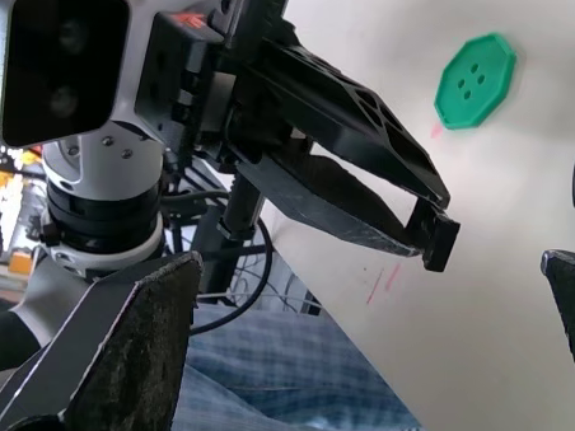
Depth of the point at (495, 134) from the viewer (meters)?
Roughly 0.224 m.
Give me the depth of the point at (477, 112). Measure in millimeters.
About 232 mm from the camera.
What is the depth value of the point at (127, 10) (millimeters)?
It's roughly 139 mm from the lens.
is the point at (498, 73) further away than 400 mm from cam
no
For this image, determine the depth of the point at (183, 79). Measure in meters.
Its depth is about 0.147 m.
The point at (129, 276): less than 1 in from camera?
no
